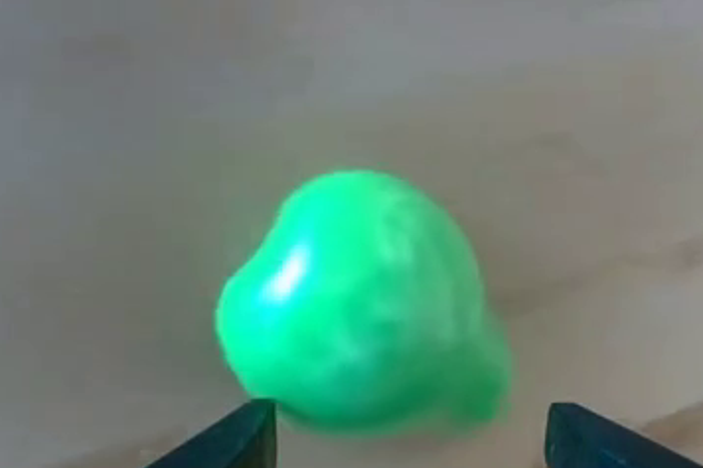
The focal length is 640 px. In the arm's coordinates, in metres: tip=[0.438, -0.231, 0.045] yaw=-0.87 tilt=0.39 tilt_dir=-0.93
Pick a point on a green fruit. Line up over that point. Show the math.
Green fruit: at (360, 338)
Going straight down, the gripper lands at: (402, 426)
Offset right in the image ≈ -0.008 m
Offset up in the image ≈ 0.018 m
Image right, in the arm's axes = (cos(yaw), sin(yaw)) = (cos(-0.87), sin(-0.87)) = (0.645, -0.764)
Image up, in the arm's axes = (-sin(yaw), cos(yaw)) = (0.764, 0.645)
Move = offset right * image right + offset up * image up = -0.008 * (0.645, -0.764) + 0.018 * (0.764, 0.645) = (0.009, 0.018) m
New position = tip + move = (0.438, -0.231) + (0.009, 0.018) = (0.447, -0.213) m
Length of the move = sqrt(0.009^2 + 0.018^2) = 0.02012 m
Already lined up (within 0.02 m)? 0.02012 >= 0.02, so no
